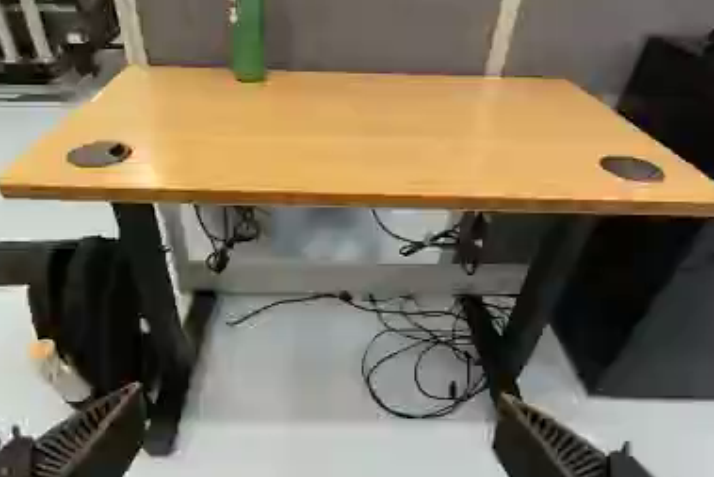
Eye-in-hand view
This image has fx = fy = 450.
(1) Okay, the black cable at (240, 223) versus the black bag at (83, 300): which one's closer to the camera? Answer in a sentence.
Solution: Of the black bag at (83, 300) and the black cable at (240, 223), the one nearer the lens is the black bag.
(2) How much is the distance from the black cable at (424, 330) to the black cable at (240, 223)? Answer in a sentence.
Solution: Going straight from the black cable at (424, 330) to the black cable at (240, 223) covers 65.5 cm.
